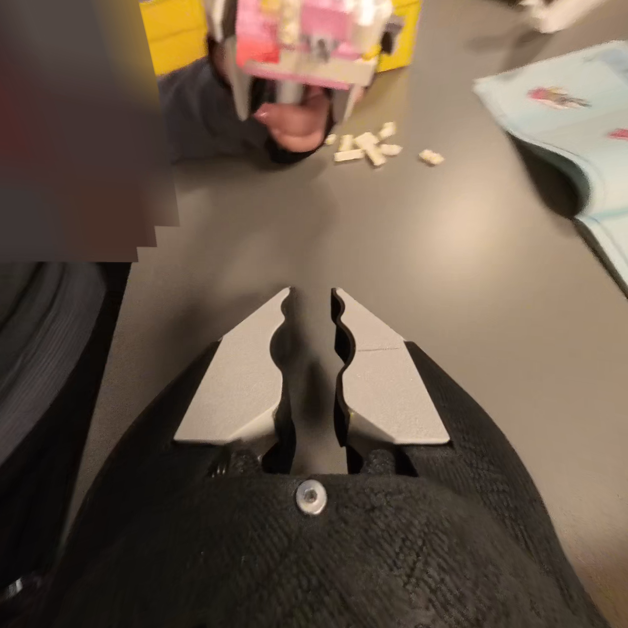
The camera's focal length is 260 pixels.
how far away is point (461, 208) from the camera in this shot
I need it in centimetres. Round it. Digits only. 20
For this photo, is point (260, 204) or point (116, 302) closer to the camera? point (260, 204)
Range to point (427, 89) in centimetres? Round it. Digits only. 27
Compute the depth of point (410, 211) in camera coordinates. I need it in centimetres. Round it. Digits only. 21
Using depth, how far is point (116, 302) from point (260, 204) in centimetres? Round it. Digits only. 26
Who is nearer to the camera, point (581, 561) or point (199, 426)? point (199, 426)
